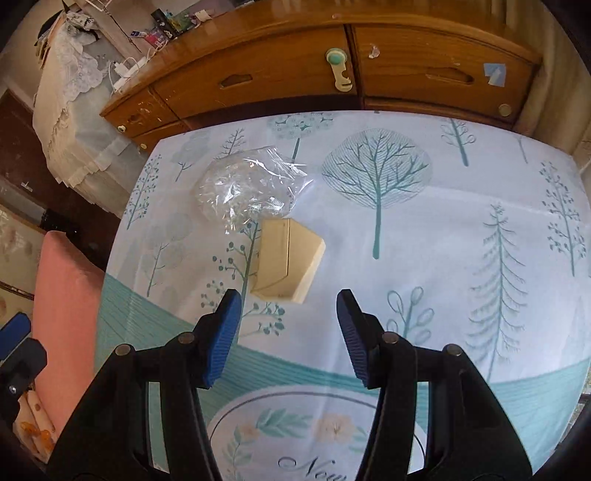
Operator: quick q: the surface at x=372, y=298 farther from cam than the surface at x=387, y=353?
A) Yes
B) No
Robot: A
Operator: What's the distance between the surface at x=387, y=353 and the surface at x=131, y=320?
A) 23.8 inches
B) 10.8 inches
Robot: B
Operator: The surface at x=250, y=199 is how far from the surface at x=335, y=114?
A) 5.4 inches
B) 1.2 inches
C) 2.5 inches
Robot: A
